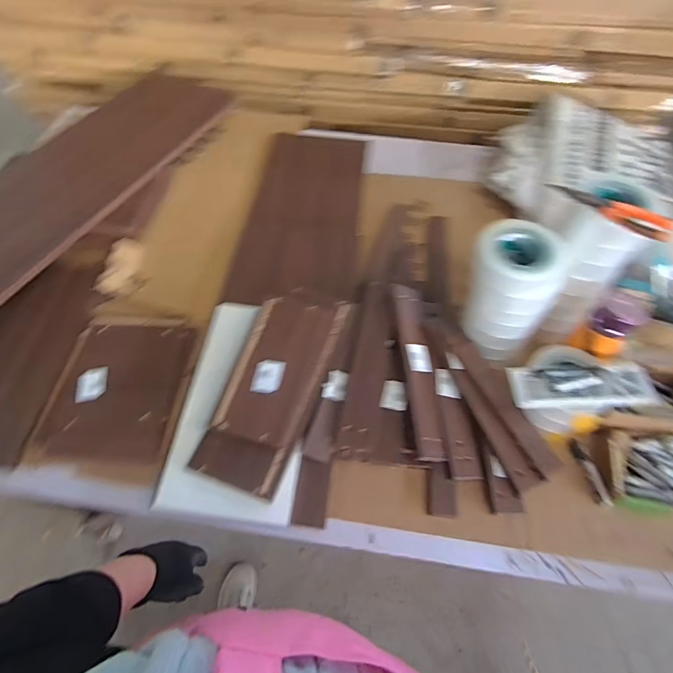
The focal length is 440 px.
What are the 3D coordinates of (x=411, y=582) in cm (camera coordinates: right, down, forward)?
(21.3, 70.4, 124.3)

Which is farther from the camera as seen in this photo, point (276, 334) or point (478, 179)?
point (478, 179)

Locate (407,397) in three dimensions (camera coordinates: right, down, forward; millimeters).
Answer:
(137, 117, 839)

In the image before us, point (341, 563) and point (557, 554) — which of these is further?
point (341, 563)

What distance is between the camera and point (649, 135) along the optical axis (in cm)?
129.6

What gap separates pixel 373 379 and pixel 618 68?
1.209 metres

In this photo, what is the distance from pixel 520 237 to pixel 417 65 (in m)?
0.969

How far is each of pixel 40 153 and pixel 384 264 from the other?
104.4 cm

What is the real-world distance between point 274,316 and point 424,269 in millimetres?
451

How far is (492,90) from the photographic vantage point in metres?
1.346

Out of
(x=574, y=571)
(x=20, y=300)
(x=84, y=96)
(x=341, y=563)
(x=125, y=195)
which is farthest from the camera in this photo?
(x=84, y=96)

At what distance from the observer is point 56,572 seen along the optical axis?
129.0 centimetres

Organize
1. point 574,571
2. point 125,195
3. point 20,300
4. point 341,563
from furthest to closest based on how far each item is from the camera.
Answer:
point 341,563, point 125,195, point 20,300, point 574,571

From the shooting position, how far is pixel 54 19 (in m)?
1.504

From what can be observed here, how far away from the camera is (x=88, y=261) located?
1.035m

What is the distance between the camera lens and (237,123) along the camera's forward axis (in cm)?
138.0

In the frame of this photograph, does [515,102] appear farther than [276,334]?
Yes

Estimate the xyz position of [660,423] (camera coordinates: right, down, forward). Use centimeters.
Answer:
(61.5, 16.4, 82.5)

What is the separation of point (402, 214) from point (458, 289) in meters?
0.284

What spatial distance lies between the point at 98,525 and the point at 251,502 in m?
0.636

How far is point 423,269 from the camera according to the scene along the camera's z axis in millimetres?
1110

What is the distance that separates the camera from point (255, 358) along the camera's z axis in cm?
81.5

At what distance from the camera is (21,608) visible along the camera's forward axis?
1.065ft
